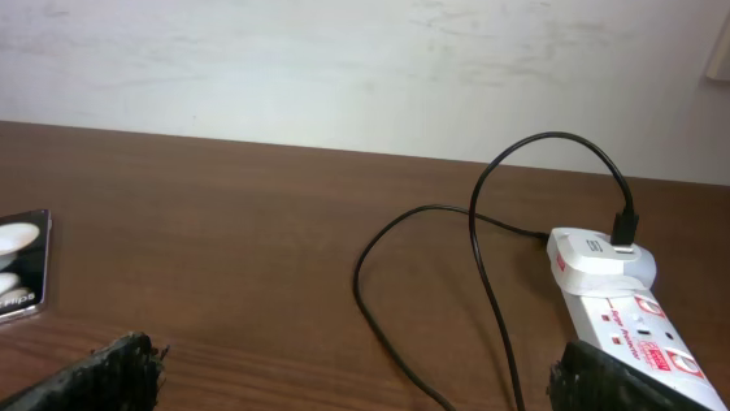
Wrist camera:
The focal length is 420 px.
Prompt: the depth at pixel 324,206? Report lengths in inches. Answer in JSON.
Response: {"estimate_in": 19}

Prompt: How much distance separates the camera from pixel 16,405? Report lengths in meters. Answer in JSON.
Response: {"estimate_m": 0.06}

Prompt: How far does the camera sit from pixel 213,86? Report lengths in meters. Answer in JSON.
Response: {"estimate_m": 0.62}

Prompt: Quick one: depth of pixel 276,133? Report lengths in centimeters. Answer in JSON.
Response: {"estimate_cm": 64}

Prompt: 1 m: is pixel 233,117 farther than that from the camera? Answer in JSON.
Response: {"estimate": false}

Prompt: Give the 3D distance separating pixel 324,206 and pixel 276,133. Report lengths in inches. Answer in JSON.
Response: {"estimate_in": 8}

